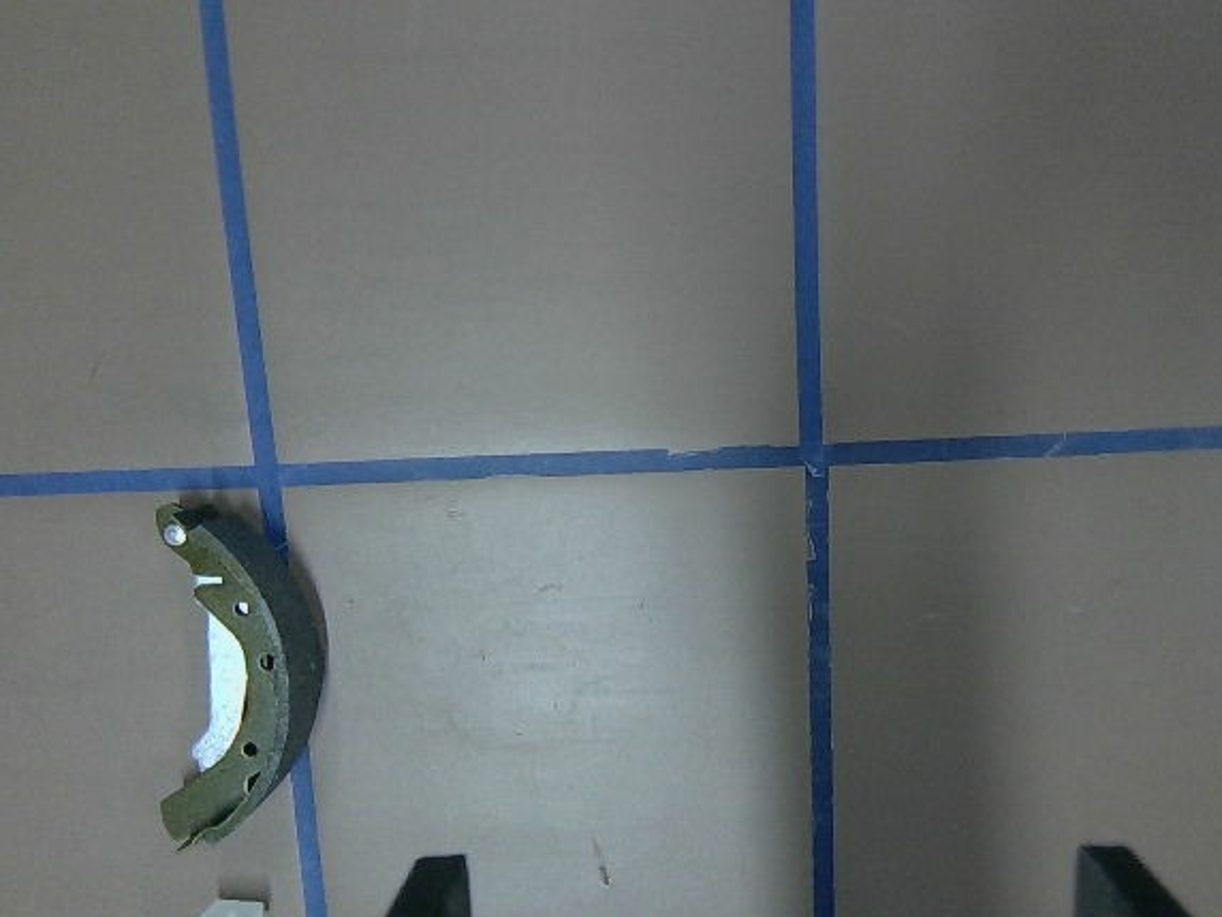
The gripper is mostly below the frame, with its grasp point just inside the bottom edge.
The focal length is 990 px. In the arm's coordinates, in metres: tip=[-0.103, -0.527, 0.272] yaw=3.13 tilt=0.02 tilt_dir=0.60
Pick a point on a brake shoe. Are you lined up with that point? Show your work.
Brake shoe: pixel (246, 674)
Spot straight below the gripper: (734, 567)
Error right in the picture ≈ -0.214 m
Error up in the picture ≈ -0.041 m
Picture right, in the arm's axes = (cos(yaw), sin(yaw)) = (cos(3.13), sin(3.13)) = (-1.000, 0.012)
Picture up, in the arm's axes = (-sin(yaw), cos(yaw)) = (-0.012, -1.000)
Move = error right × picture right + error up × picture up = -0.214 × (-1.000, 0.012) + (-0.041) × (-0.012, -1.000) = (0.214, 0.038) m
Goal = tip + move = (-0.103, -0.527) + (0.214, 0.038) = (0.111, -0.489) m
Length of the move = √(0.214² + 0.038²) = 0.217 m
Lined up (within 0.02 m)? 0.217 ≥ 0.02, so no
